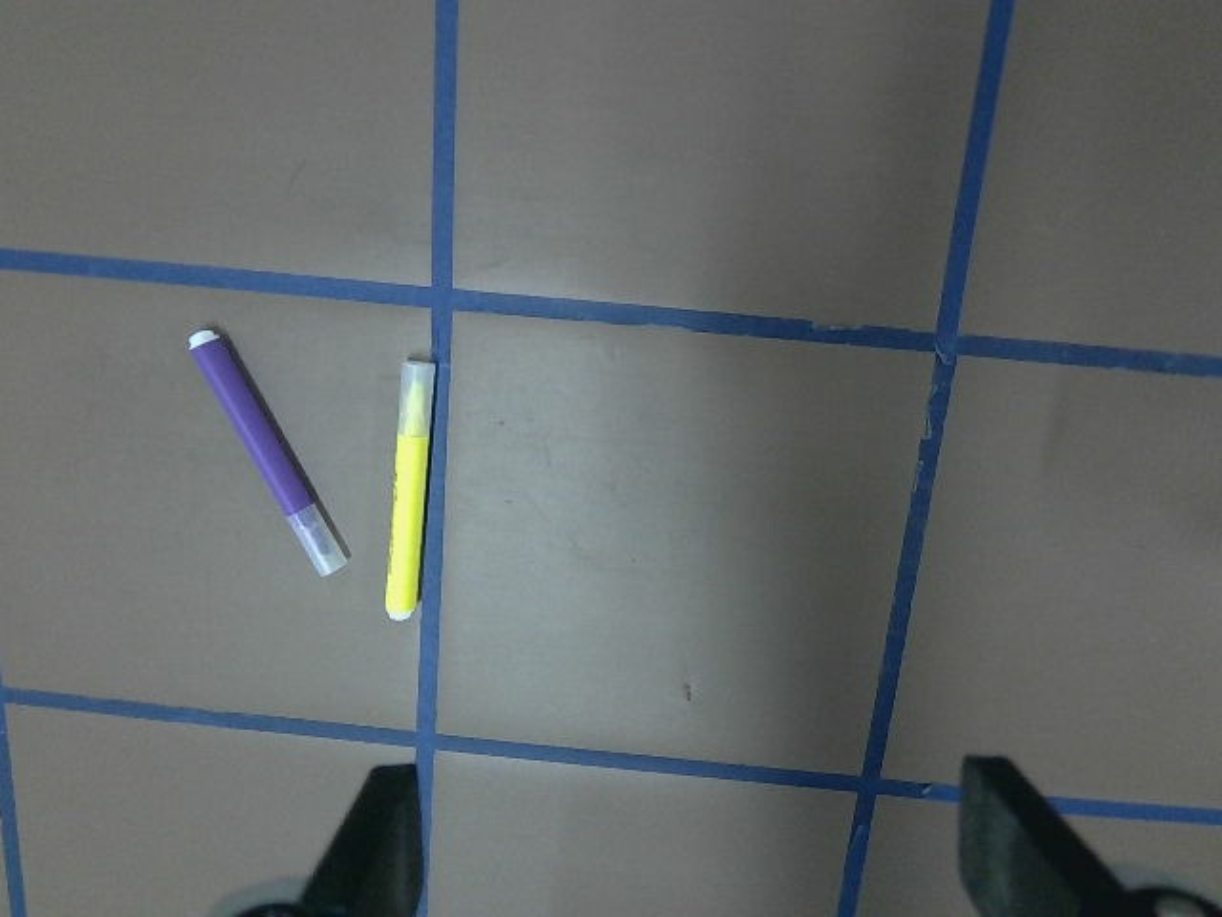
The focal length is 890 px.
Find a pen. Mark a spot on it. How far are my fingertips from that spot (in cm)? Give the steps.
Where the fingertips would meet: at (684, 779), depth ≈ 16.0 cm
Pen: at (210, 348), depth ≈ 42.5 cm
Ahead = object depth − fingertip depth = 42.5 − 16.0 = 26.5 cm
Right of the fingertips ≈ -20.7 cm
Down from the fingertips ≈ -11.2 cm
Straight-line distance = √(ahead² + right² + down²) = √(26.5² + (-20.7)² + (-11.2)²) = 35.4 cm
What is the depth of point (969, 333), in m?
0.42
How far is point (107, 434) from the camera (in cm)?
44.9
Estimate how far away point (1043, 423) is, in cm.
42.6
